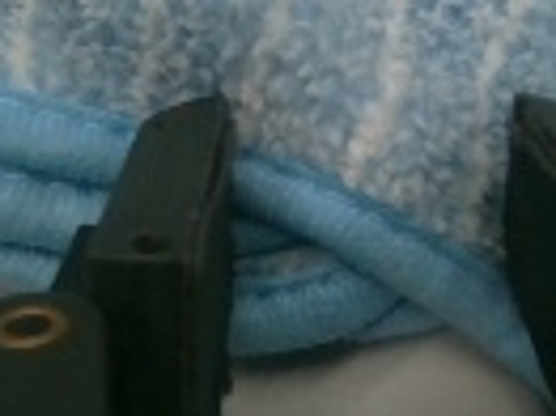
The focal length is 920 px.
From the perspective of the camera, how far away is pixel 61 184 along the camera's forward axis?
86mm

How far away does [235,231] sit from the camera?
89 millimetres

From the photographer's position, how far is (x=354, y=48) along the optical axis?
0.305ft

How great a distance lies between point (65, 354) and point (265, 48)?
0.040 meters

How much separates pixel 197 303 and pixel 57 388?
0.53 inches

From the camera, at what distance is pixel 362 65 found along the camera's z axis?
92mm

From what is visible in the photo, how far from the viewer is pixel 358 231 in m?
0.086

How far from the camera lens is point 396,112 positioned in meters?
0.091

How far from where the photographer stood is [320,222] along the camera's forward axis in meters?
0.087

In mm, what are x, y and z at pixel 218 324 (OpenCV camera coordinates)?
(-5, 10, 80)

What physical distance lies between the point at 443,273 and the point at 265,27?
30 millimetres

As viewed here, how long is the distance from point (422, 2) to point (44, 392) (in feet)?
0.190

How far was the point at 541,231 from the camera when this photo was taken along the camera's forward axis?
0.084 meters

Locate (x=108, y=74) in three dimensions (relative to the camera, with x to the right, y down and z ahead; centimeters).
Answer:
(-1.6, -1.3, 8.7)

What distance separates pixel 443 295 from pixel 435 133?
0.016 meters

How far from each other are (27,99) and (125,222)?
0.020 meters

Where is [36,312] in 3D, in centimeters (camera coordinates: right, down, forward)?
(-1.7, 0.7, 6.7)

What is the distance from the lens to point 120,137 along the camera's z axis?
85 millimetres
